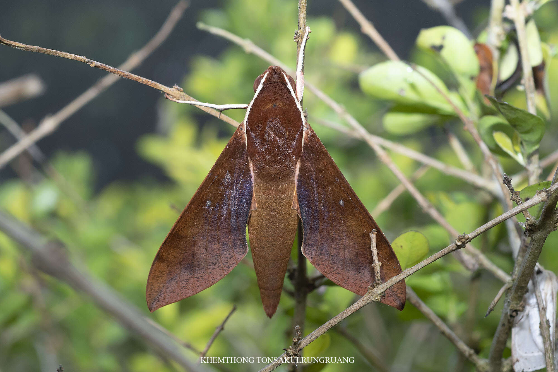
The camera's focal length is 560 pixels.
Question: Depth estimate for the green leaf near (x=407, y=88), please. (in cm) Use a full sentence.
Answer: The photo places the green leaf near (x=407, y=88) at a depth of 11.4cm.

Question: The thin twig near (x=379, y=152) — depth? (in cm) Use a full sentence.
Answer: From where the picture was taken, the thin twig near (x=379, y=152) is about 11.6cm away.

Question: At what distance from the camera does the moth near (x=271, y=211) appear? (in cm) Tell me briefly.
Answer: The moth near (x=271, y=211) is at a depth of 10.8cm.

Question: What's the depth of the spot at pixel (x=310, y=213) in this frame? (in cm) Use a full sentence.
Answer: The camera is separated from the spot at pixel (x=310, y=213) by 10.7cm.

Question: Say the depth of the spot at pixel (x=219, y=212). (in cm) Use a full sentence.
Answer: From where the picture was taken, the spot at pixel (x=219, y=212) is about 10.8cm away.

Question: How far from the camera would you say the spot at pixel (x=286, y=209) is? (in cm) Use a full sentence.
Answer: Along the camera's viewing axis, the spot at pixel (x=286, y=209) is 10.7cm out.

